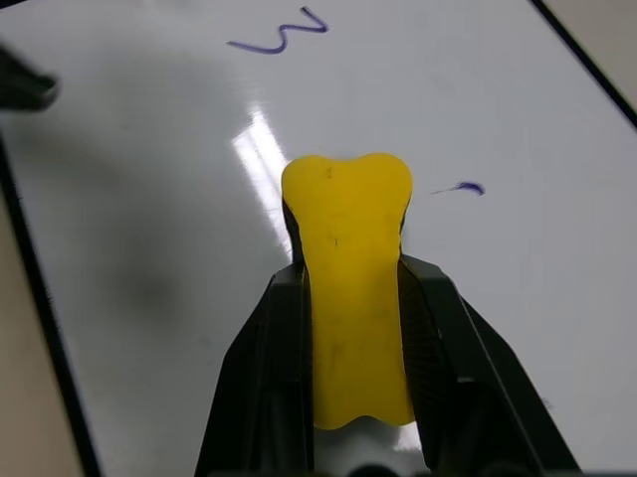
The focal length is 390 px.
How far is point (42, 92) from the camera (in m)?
0.111
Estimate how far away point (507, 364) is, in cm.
6.5
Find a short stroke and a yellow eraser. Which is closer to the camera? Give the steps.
Short stroke: pixel (459, 187), depth: about 13.6 cm
Yellow eraser: pixel (346, 291), depth: about 9.5 cm
Depths: 9.5 < 13.6
Closer to the camera: yellow eraser
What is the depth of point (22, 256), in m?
0.119
